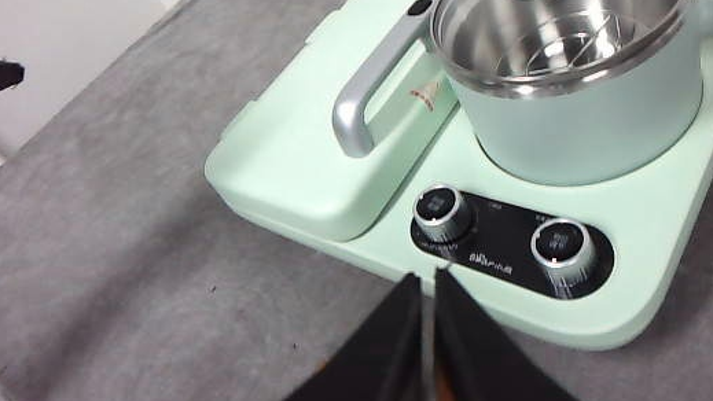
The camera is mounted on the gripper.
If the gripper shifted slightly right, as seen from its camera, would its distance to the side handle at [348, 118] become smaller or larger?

larger

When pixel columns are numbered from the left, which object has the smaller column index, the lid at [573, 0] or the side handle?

the side handle

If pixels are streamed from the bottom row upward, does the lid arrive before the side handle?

no

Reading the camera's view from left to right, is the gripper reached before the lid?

yes

